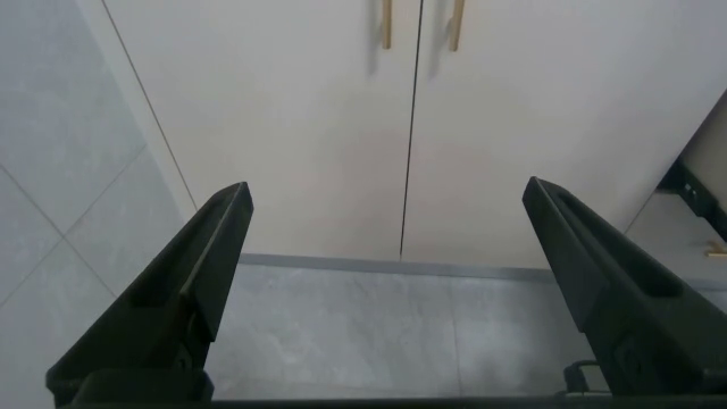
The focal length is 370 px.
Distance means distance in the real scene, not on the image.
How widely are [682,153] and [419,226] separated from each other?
0.412 m

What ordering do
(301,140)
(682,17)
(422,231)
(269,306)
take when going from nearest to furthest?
1. (682,17)
2. (301,140)
3. (422,231)
4. (269,306)

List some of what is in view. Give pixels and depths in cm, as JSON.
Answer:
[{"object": "cupboard doors", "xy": [341, 136], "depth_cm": 55.3}]

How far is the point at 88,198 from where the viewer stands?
48.7 centimetres

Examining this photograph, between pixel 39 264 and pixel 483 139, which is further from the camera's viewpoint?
pixel 483 139

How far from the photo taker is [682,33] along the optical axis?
0.404 meters

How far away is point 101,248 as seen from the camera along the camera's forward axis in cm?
51.5

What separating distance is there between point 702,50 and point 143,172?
78.1cm

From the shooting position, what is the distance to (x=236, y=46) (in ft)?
1.542

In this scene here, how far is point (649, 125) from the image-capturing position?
1.595 ft

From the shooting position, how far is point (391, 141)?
0.551 meters

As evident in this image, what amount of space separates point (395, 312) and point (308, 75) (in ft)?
1.704

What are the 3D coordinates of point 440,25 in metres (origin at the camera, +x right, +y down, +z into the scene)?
(0.097, -0.222, 0.428)

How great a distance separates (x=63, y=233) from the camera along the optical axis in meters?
0.453

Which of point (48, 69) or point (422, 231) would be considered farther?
point (422, 231)

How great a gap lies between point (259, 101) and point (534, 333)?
0.683 meters

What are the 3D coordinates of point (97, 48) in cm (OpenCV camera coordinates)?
(-35.1, -22.2, 48.5)

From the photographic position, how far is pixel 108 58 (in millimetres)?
498
